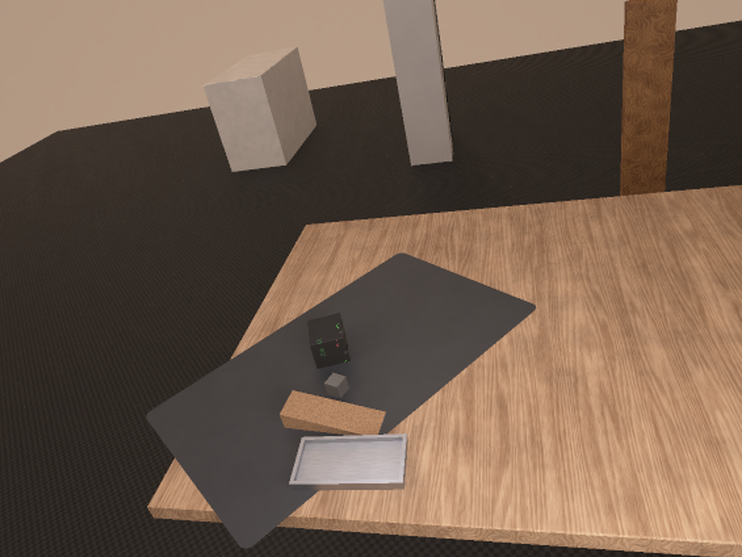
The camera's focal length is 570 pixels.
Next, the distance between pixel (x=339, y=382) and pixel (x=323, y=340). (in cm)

8.8

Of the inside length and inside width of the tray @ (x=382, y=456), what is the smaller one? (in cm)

7.2

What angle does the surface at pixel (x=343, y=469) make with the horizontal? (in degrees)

0

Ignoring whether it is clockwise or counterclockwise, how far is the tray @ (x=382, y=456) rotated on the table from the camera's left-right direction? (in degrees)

7

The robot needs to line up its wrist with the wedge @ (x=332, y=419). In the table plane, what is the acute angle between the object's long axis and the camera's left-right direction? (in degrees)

17

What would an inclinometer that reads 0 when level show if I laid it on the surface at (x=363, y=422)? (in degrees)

11

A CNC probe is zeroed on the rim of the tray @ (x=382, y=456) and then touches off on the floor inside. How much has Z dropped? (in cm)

0.8

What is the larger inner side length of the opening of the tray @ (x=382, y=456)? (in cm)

15.0

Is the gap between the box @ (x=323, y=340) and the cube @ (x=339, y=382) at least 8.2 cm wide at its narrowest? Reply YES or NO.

NO

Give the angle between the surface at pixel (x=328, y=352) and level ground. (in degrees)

90

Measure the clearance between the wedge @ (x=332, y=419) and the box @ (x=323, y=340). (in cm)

8.3

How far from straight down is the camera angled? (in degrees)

58

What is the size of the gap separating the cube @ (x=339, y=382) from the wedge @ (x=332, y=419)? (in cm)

1.8

